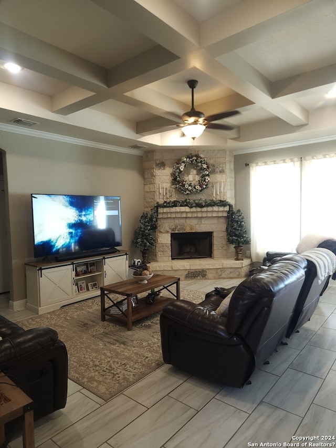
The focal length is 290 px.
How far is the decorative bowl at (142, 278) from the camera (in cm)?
403.9
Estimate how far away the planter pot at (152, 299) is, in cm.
418.8
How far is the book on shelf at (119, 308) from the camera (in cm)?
391.2
